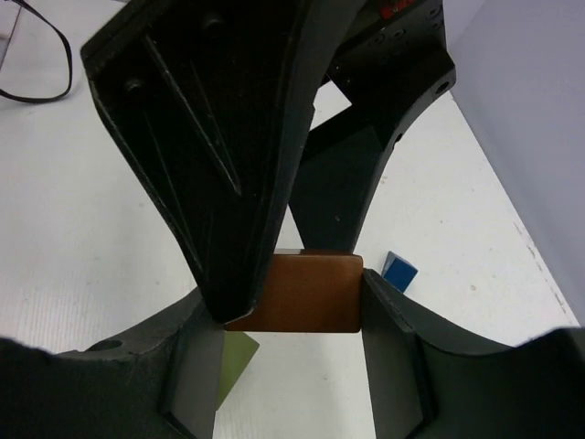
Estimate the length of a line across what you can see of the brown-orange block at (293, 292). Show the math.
Real size ≈ 3.4 cm
Edge pixels: (293, 332), (295, 251)
Apparent size = √((295 − 293)² + (332 − 251)²) = 81 px
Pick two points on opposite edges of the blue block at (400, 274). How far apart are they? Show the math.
Real size ≈ 3.5 cm
Edge pixels: (384, 263), (410, 281)
Apparent size = √((410 − 384)² + (281 − 263)²) = 32 px
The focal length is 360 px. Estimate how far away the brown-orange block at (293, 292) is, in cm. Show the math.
Depth = focal length × real size ÷ apparent size = 360 × 3.4 ÷ 81 = 15.1 cm
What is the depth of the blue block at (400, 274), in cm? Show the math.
Depth = focal length × real size ÷ apparent size = 360 × 3.5 ÷ 32 = 39.4 cm
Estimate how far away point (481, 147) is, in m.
0.693
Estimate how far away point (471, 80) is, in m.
0.711
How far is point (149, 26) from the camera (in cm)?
7.5
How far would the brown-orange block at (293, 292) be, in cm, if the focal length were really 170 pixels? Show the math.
Depth = focal length × real size ÷ apparent size = 170 × 3.4 ÷ 81 = 7.1 cm
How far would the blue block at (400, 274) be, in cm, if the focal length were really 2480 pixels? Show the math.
Depth = focal length × real size ÷ apparent size = 2480 × 3.5 ÷ 32 = 271.2 cm
